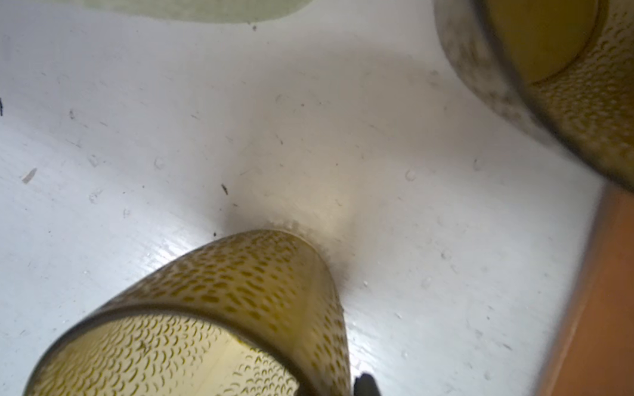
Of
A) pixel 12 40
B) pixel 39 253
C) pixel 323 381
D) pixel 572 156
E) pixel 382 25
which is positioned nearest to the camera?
pixel 572 156

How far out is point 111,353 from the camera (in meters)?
0.117

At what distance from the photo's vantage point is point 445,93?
0.446 feet

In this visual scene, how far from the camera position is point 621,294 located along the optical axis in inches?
5.56

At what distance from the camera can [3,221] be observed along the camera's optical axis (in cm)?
17.7

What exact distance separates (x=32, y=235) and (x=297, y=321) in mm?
142

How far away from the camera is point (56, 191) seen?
169 millimetres

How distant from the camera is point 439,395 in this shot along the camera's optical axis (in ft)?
0.544

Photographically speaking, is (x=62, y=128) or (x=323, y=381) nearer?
(x=323, y=381)

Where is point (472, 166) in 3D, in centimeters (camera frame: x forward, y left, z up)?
(14.1, -5.6, 1.1)

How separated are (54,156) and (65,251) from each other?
0.038 meters

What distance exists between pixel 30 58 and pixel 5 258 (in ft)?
0.266

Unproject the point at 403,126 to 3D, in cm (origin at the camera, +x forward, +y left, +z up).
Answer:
(14.1, -3.1, 2.4)

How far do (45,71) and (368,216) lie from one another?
134 millimetres

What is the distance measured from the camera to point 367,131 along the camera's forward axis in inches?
5.65

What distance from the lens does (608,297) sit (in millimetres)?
142

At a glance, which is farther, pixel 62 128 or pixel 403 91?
pixel 62 128

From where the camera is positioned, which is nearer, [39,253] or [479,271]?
[479,271]

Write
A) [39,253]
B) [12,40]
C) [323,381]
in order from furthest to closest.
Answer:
1. [39,253]
2. [12,40]
3. [323,381]

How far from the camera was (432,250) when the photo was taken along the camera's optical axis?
15.1cm

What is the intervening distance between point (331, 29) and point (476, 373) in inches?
5.32

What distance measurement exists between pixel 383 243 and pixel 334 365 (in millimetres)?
65

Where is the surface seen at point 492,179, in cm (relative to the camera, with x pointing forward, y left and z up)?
(14.1, -6.3, 0.6)
